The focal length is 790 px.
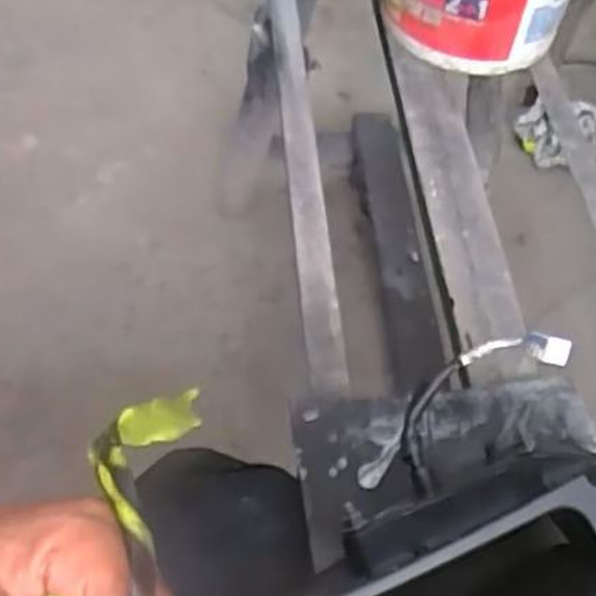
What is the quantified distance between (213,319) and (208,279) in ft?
0.188

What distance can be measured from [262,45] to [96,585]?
0.620m

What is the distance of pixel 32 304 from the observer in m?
1.077

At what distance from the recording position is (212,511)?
0.583 meters

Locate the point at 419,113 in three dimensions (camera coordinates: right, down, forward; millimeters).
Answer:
(106, -160, 670)

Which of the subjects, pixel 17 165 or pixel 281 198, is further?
pixel 17 165

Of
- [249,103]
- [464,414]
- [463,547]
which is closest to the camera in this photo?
[463,547]

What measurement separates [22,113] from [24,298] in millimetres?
351

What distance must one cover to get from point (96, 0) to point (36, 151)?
45.1 centimetres

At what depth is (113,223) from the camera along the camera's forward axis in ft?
3.721

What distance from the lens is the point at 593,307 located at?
96.4cm

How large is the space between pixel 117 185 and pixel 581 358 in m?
0.701

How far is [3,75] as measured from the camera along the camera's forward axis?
1.316 metres

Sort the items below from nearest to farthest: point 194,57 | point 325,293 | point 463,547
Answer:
point 463,547 → point 325,293 → point 194,57

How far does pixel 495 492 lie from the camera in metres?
0.365

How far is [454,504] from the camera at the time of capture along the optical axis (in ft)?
1.202

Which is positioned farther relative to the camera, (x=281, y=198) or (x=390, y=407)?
(x=281, y=198)

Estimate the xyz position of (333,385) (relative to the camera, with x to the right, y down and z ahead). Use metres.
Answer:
(0.025, 0.057, 0.519)

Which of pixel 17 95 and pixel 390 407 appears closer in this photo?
pixel 390 407

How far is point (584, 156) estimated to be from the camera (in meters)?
0.645

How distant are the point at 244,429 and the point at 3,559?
2.131 ft

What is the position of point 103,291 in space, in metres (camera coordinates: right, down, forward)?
(-0.250, -0.010, 1.074)

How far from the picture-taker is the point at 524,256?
3.509 ft
